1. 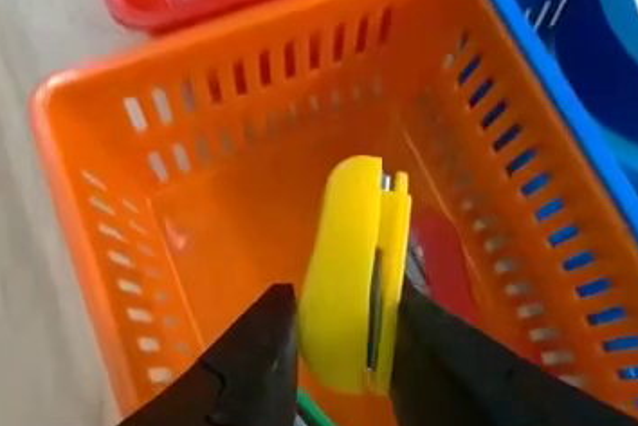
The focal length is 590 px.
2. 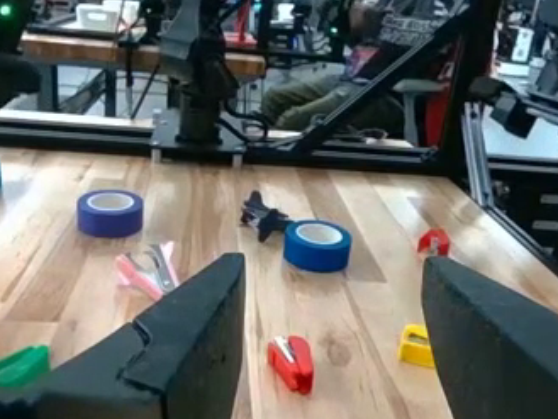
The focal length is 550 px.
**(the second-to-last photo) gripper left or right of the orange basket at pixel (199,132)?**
right

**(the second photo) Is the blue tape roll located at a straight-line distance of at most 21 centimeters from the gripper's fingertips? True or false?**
false

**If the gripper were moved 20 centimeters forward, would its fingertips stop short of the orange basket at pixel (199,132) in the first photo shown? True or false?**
false

